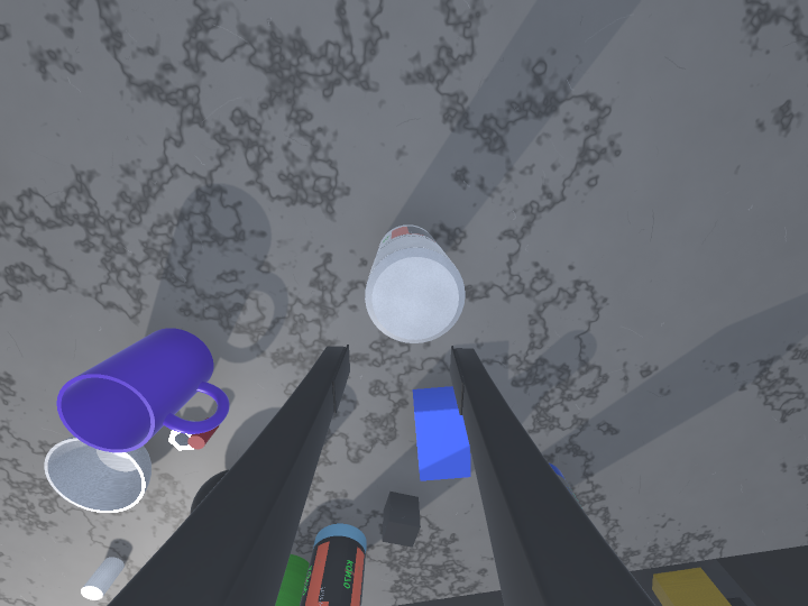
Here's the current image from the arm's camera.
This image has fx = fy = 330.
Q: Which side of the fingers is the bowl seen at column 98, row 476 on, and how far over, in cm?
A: 32.7 cm to the left
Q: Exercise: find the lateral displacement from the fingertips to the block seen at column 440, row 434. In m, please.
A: 0.034 m to the right
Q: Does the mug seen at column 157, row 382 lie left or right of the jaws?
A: Left
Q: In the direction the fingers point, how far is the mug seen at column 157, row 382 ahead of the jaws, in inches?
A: Approximately 4.8 in
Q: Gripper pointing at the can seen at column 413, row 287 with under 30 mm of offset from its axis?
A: Yes
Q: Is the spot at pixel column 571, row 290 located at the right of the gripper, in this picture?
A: Yes
